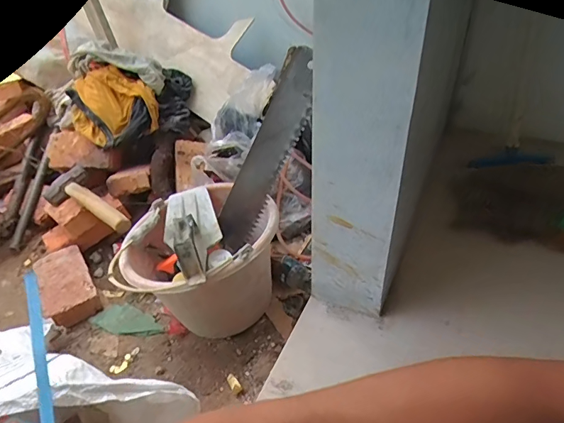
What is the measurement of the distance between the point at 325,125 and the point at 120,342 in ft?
1.865

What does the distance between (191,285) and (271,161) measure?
0.819 feet

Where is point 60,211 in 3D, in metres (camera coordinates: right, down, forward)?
(-0.499, -0.001, 0.947)

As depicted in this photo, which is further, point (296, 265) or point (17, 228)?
point (17, 228)

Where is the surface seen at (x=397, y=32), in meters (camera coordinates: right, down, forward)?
(0.117, -0.181, 0.425)

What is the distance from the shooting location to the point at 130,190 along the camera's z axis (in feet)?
3.309

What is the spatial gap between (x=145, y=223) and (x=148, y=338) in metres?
0.219

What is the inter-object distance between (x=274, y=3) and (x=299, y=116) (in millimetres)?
640

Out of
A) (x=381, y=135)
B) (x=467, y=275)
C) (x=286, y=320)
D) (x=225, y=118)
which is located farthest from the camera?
(x=225, y=118)

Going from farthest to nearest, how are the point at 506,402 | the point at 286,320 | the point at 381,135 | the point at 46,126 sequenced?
the point at 46,126 → the point at 286,320 → the point at 381,135 → the point at 506,402

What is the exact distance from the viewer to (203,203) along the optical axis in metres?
0.779

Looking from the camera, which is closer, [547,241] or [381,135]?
[381,135]

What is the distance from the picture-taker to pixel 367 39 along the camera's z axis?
44.0 centimetres

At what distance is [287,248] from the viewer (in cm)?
91.5

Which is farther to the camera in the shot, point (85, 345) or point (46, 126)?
point (46, 126)

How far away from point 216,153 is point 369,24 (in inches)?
22.22

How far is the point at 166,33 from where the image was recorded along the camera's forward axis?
121.8 centimetres

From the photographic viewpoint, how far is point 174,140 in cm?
109.2

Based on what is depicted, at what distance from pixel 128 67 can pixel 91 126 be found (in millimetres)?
175

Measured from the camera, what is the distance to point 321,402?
10.98 inches

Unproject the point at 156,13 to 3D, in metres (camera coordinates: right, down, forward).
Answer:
(-0.365, -0.577, 1.222)

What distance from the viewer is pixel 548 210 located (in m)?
0.903

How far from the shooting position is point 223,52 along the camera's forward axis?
1.183 meters
